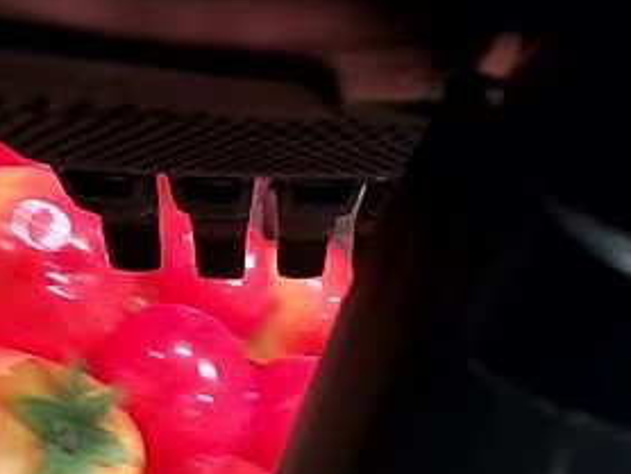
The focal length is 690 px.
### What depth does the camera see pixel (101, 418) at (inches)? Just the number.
7.8

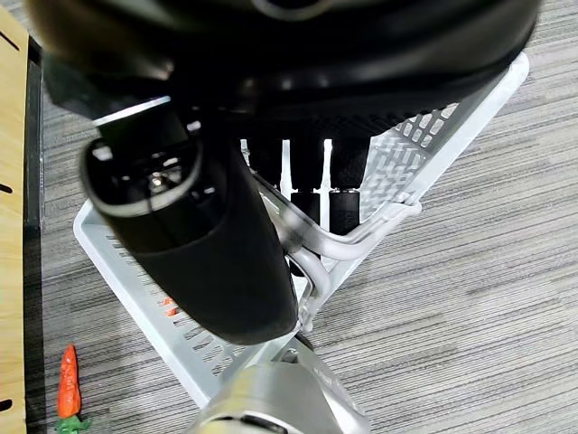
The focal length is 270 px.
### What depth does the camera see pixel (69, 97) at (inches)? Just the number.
2.0

